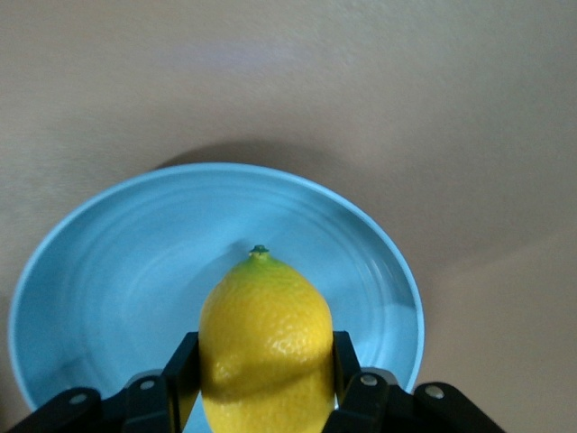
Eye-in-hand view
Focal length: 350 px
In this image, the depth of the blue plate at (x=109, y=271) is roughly 7 in.
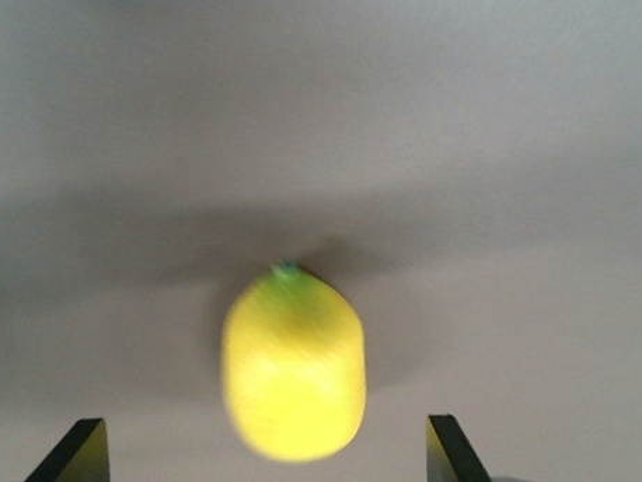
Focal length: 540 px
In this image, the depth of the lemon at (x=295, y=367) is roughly 8 in.
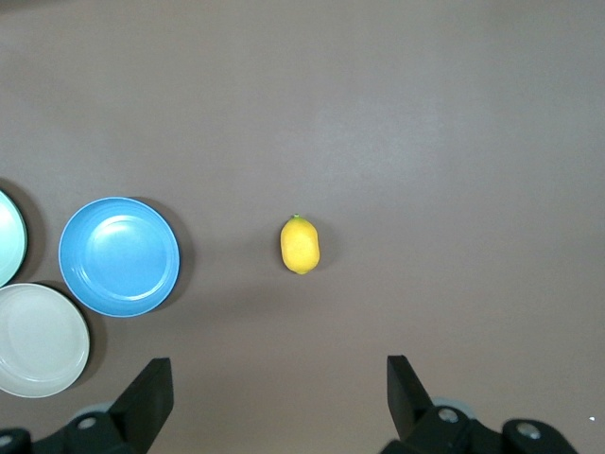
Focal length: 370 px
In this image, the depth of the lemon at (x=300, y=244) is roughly 22 in.
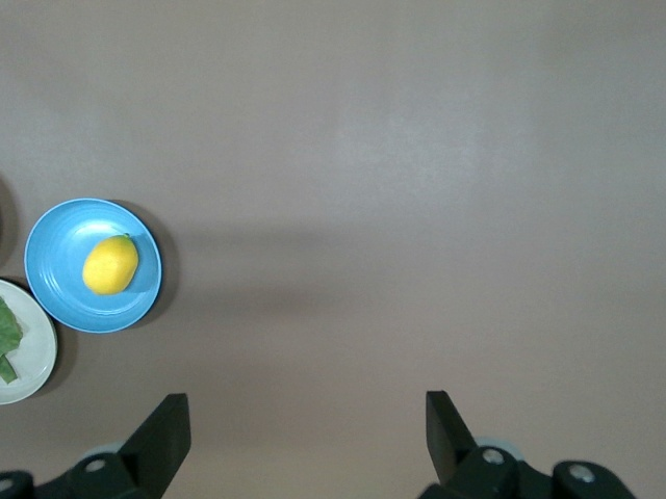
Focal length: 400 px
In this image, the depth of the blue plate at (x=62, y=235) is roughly 23 in.
